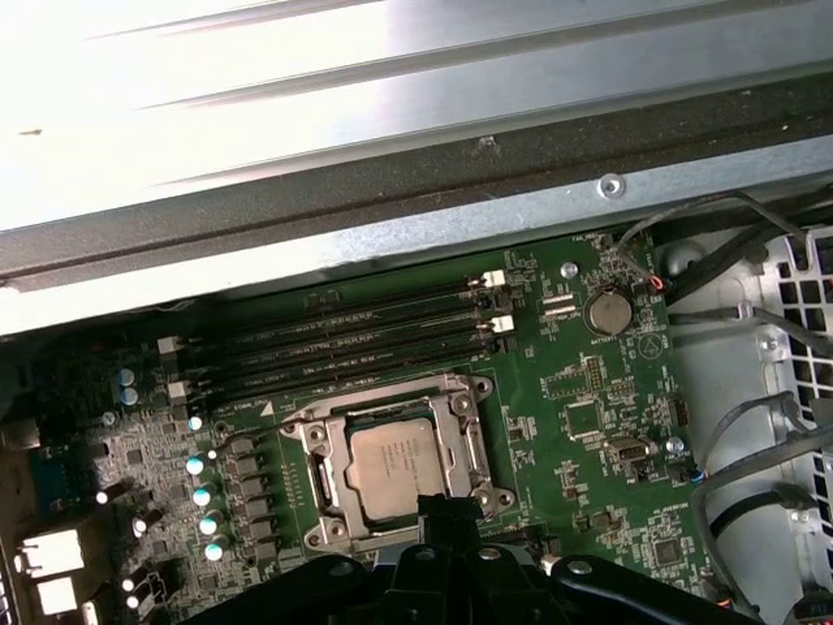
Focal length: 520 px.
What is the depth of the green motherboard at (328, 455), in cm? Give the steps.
True size ≈ 30.4 cm
Endpoints: (39, 495), (684, 407)
Size in the image = √((684 − 39)² + (495 − 407)²) = 651 px
Distance from the camera = focal length × true size / size in the image = 520 × 30.4 / 651 = 24.3 cm
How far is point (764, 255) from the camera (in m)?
0.261
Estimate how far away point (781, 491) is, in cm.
26.0
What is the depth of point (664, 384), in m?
0.251
